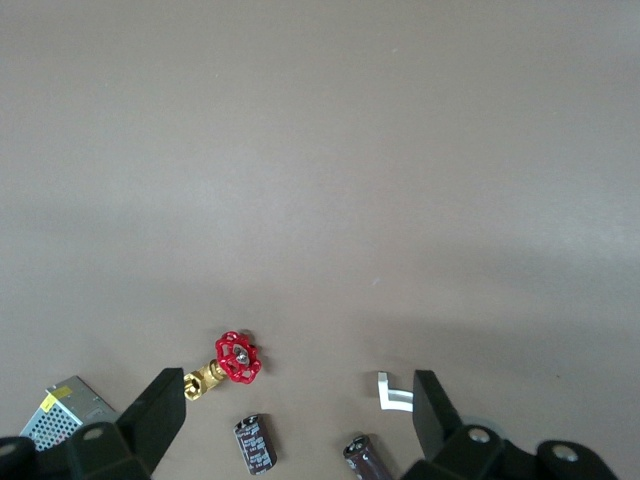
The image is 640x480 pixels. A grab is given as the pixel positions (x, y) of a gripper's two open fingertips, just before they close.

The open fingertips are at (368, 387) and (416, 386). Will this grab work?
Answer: Yes

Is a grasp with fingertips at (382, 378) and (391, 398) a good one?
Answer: No

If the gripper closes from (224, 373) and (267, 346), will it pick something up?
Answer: Yes

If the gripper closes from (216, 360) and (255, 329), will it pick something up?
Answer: Yes

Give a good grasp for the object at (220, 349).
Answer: [[218, 315], [265, 393]]

